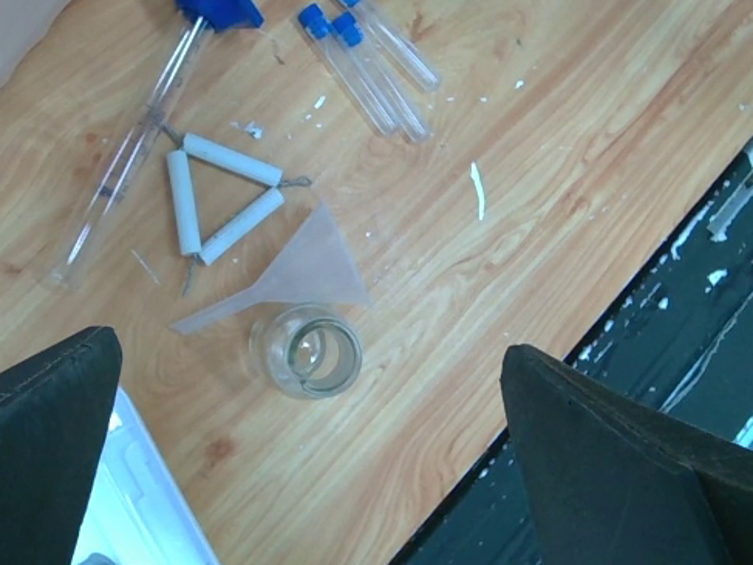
[request] Turning the photo upside down by flipping it top to bottom, on which side would the thin rod seen at (139,149) appear, left or right?
[reply] left
[request] Compared with the left side of the image, does the right side show more or less of the white triangle seen at (223,197)?
[reply] less
